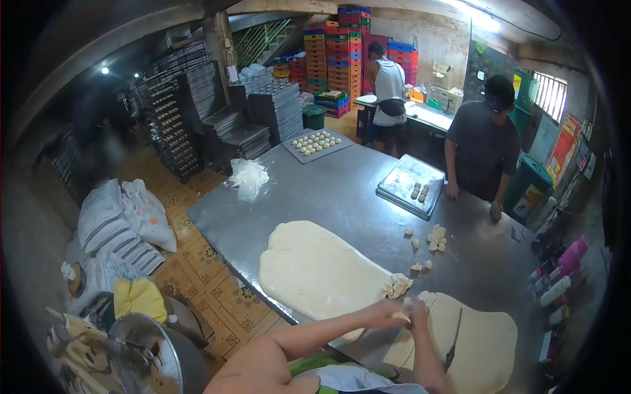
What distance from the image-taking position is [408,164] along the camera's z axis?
122.3 cm

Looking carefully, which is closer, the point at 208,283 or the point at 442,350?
the point at 442,350

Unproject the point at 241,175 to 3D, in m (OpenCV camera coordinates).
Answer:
(-0.401, -0.144, 1.145)

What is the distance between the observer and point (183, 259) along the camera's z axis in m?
1.724

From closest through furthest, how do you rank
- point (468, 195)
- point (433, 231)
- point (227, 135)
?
point (433, 231) < point (468, 195) < point (227, 135)

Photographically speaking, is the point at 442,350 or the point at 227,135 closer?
the point at 442,350

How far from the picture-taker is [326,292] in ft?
2.293

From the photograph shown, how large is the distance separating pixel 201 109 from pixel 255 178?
5.273ft

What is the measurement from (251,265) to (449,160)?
1270 millimetres

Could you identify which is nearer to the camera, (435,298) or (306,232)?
(435,298)

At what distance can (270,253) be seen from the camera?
2.713ft

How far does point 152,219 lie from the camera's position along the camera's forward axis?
164.6 centimetres

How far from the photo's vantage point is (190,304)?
141.2cm

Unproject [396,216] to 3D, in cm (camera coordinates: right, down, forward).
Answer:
(44.5, 8.4, 96.5)

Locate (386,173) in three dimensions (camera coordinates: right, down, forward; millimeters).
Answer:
(475, -168, 1182)

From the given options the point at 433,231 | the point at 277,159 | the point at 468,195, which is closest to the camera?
the point at 433,231

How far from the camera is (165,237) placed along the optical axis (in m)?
1.663

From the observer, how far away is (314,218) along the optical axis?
3.251 feet

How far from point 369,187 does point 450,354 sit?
95.1 centimetres

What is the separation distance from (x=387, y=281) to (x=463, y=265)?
0.453 meters

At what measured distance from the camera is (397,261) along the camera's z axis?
0.789 meters

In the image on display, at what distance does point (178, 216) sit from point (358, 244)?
2.329 metres

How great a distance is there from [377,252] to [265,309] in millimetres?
1091
